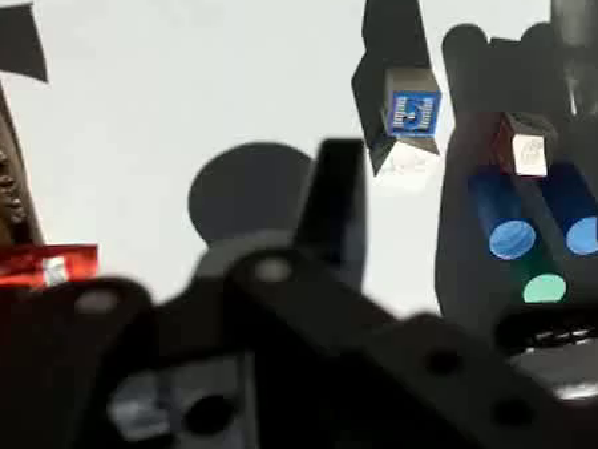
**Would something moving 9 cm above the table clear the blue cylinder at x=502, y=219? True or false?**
true

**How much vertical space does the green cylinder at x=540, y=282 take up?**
approximately 6.1 cm

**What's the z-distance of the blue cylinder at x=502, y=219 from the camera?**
approximately 59.2 cm

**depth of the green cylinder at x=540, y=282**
approximately 61.5 cm

